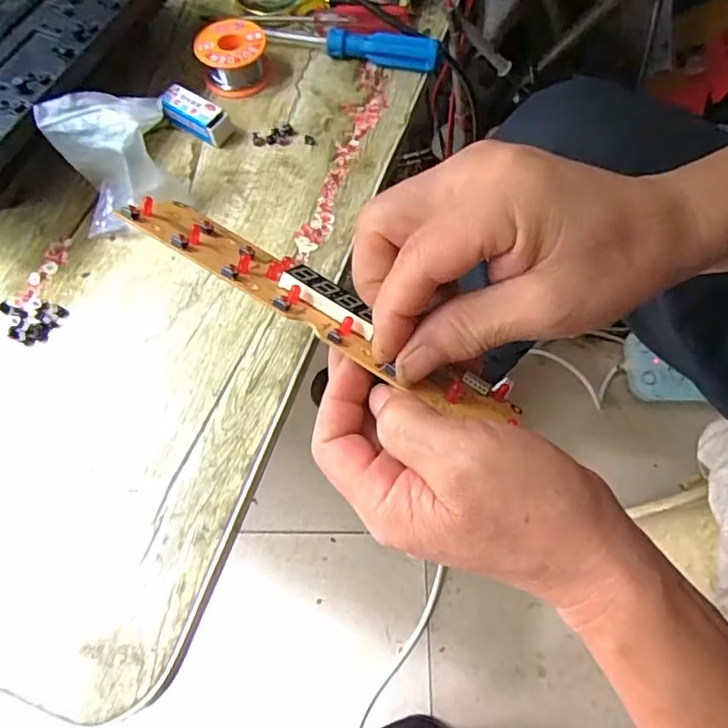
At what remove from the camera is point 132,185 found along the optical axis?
0.357m

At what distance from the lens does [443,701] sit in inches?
26.53

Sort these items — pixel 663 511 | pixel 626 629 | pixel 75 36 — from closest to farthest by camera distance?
pixel 626 629, pixel 75 36, pixel 663 511

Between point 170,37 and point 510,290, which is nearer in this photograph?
point 510,290

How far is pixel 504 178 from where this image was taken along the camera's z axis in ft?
0.630

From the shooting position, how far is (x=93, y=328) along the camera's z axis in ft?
1.164

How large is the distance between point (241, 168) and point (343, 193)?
80mm

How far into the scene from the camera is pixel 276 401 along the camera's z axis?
1.079 ft

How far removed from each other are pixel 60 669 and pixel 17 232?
0.942 ft

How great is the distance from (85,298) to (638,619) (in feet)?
1.162

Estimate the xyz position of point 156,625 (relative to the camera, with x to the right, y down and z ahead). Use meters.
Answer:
(-0.106, 0.134, 0.281)

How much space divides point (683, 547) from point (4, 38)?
755 mm

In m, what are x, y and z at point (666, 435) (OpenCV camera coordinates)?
(0.436, 0.103, 0.790)

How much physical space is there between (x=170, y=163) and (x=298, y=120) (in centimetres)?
10.4

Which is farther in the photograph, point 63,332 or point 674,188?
point 63,332

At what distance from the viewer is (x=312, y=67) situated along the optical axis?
1.478 ft

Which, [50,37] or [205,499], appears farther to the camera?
[50,37]

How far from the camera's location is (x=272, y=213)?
38.8 cm

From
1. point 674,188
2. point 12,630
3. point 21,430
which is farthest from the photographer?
point 21,430

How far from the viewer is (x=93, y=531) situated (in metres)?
0.301

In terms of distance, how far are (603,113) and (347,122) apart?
0.642 m

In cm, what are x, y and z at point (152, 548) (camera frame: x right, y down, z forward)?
(-11.4, 9.9, 29.5)

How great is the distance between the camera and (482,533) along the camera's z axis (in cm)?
19.7
